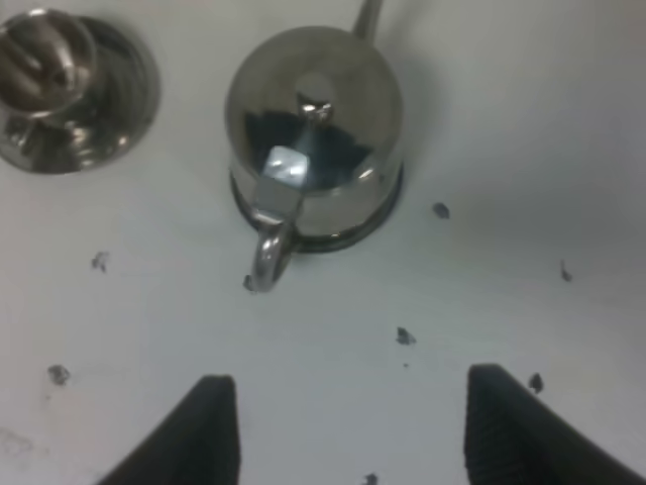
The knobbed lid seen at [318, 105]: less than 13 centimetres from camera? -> no
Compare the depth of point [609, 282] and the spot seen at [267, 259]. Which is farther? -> point [609, 282]
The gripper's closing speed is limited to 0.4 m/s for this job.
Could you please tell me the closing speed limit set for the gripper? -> The gripper's closing speed limit is 0.4 m/s.
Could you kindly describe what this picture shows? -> A shiny metal lidded pot and a metal cup-like piece on a saucer-like base sit on a pale surface with scattered dark marks, with two dark gripper fingers at the bottom edge.
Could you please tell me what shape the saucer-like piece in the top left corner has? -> It has a round, disc-like shape.
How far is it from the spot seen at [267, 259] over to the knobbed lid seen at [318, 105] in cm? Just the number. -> 6.7
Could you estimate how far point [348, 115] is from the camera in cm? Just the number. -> 24.4
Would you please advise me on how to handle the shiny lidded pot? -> Please grip it gently but securely and keep it upright so that the lid doesn't slip off.
